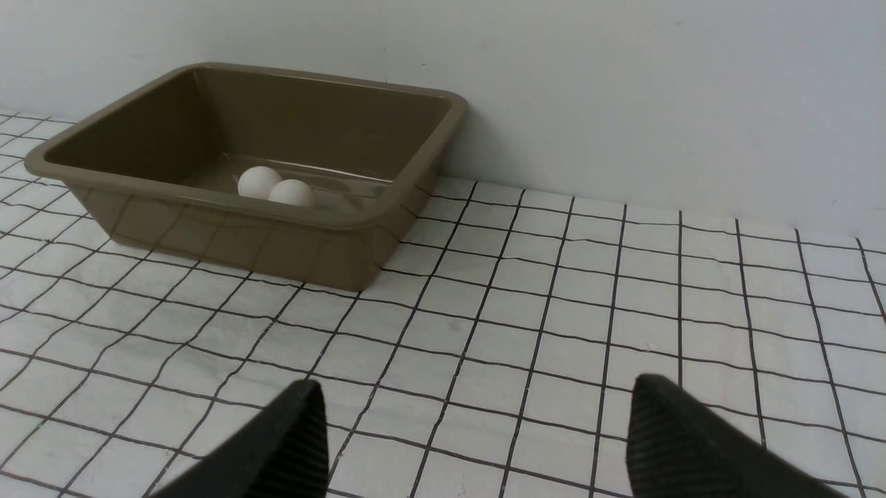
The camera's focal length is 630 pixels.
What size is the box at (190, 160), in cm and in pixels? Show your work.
Actual size: about 32.2 cm
Edge pixels: (47, 140), (428, 195)
Size in pixels = sqrt((428 - 47)^2 + (195 - 140)^2) = 385 px
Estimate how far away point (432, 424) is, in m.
0.405
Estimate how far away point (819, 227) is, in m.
0.588
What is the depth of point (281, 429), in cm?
9.3
